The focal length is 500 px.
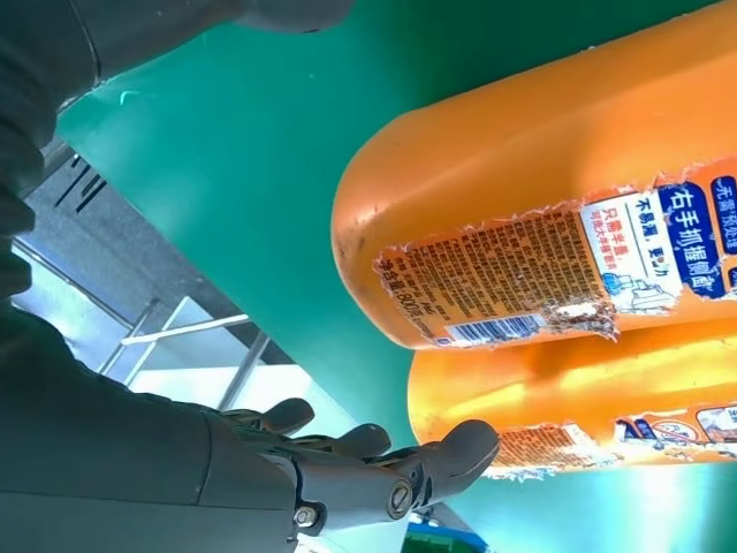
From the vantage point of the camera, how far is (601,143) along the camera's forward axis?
0.11 meters

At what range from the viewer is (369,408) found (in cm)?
38.8

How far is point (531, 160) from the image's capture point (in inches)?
4.86

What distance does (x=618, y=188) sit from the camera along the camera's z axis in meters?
0.11

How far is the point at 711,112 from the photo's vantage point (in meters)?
0.10

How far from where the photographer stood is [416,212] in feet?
0.46

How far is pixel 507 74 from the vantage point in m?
0.16
